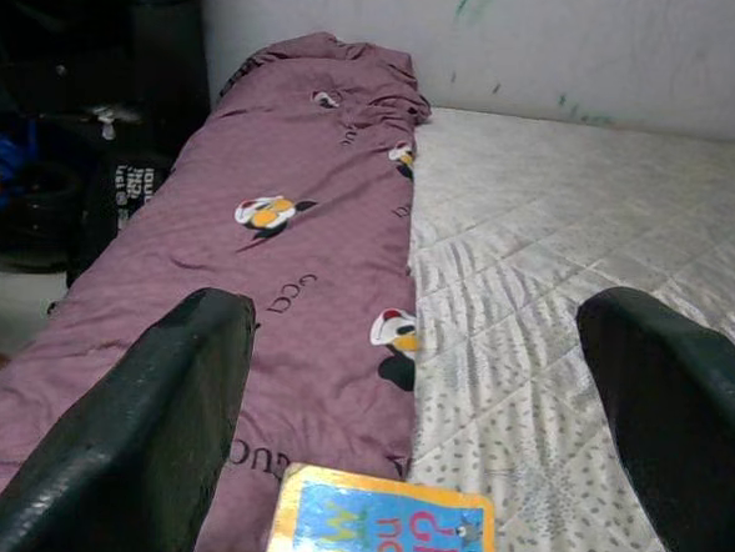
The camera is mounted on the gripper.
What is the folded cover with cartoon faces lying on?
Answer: the pale quilted mattress
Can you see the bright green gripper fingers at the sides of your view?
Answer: The gripper fingers at the sides are black, not bright green.
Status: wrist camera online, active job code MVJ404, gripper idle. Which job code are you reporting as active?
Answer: The active job code is MVJ404.
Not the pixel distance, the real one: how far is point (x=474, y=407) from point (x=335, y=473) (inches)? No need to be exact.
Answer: 7
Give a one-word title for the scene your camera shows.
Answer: Bedroom
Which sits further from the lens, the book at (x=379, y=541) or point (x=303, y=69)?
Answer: point (x=303, y=69)
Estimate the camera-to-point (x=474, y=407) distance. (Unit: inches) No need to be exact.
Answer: 22
